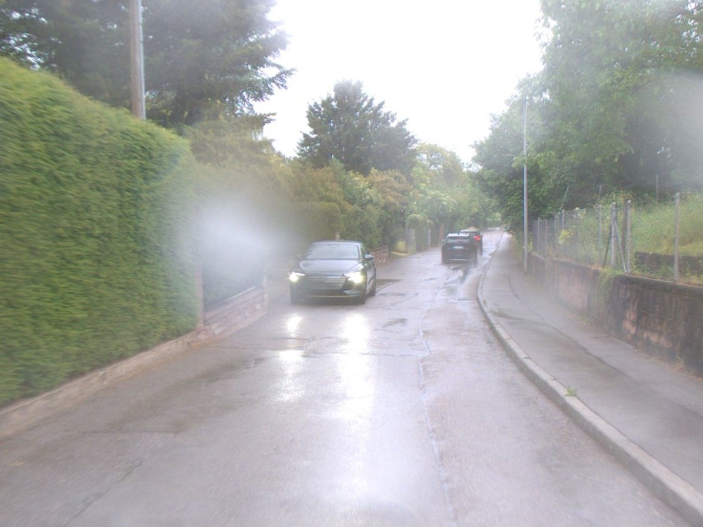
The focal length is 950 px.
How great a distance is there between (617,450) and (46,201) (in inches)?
201

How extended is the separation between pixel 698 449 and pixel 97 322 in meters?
5.87

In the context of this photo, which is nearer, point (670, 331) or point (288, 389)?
point (288, 389)

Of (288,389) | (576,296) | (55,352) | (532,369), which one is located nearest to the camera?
(55,352)

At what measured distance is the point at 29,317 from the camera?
25.6 feet

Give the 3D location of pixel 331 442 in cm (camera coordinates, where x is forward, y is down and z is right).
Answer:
(777, 139, -16)

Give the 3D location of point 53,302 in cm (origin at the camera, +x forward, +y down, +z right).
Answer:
(839, 32, -261)

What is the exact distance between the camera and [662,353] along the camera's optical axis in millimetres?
12226

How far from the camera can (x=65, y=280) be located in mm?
8743

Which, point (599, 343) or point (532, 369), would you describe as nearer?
point (532, 369)

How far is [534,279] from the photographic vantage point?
98.2 ft

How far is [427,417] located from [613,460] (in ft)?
6.82

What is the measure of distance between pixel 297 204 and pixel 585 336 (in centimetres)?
1919

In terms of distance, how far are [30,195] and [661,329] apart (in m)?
8.24

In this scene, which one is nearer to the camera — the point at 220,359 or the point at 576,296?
the point at 220,359

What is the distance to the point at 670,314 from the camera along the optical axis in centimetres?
1207

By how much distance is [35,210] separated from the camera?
781cm

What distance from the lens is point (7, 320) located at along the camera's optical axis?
745cm

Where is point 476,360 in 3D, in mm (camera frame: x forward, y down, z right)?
(13226, 1299, 1752)

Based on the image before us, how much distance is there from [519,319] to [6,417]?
1228 centimetres

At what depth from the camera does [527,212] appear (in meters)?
34.7

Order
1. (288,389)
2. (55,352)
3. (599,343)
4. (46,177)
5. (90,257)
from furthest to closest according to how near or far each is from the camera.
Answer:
(599,343) → (288,389) → (90,257) → (55,352) → (46,177)

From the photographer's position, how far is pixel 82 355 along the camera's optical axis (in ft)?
30.3
